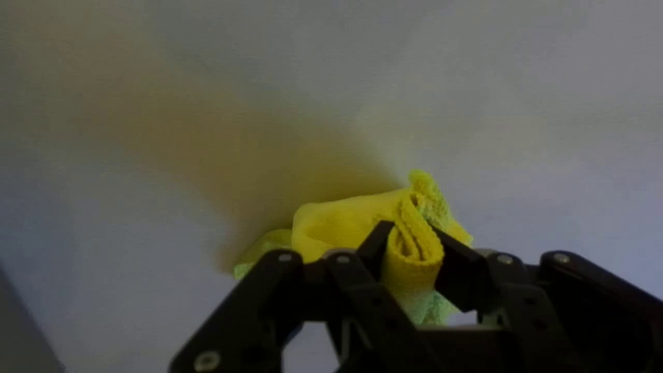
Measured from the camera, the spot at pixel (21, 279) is 0.378 meters away.
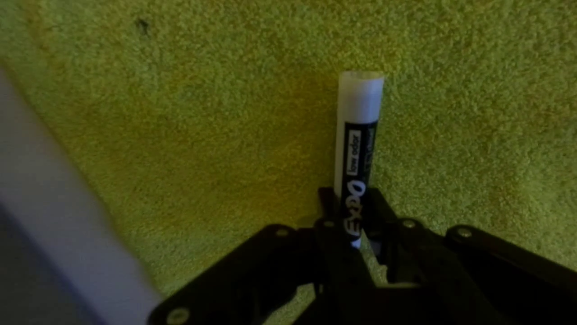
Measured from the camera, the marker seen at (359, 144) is 0.142 meters away.
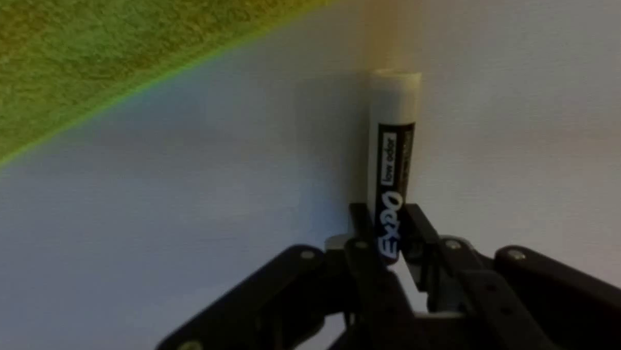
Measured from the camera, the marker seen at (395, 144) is 0.143 meters away.
